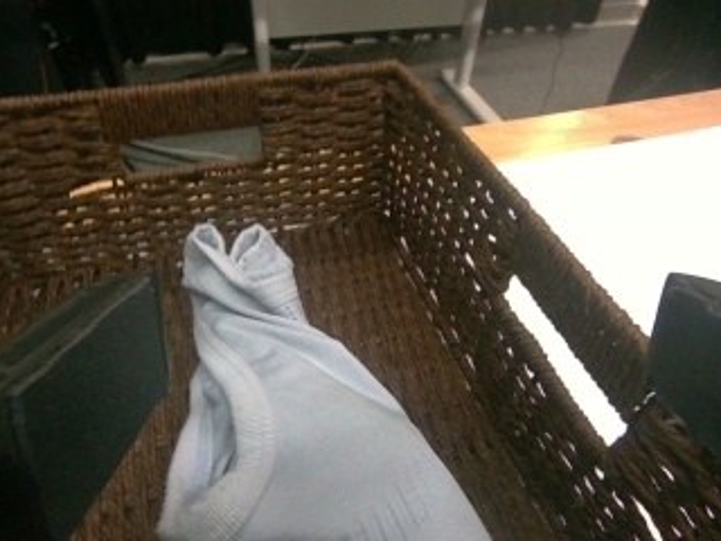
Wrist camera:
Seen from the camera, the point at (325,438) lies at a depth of 169 millimetres.
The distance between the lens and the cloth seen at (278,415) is 174 millimetres.
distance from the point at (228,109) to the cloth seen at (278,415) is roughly 181 millimetres
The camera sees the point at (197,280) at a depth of 255 millimetres.
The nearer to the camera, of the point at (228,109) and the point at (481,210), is the point at (481,210).
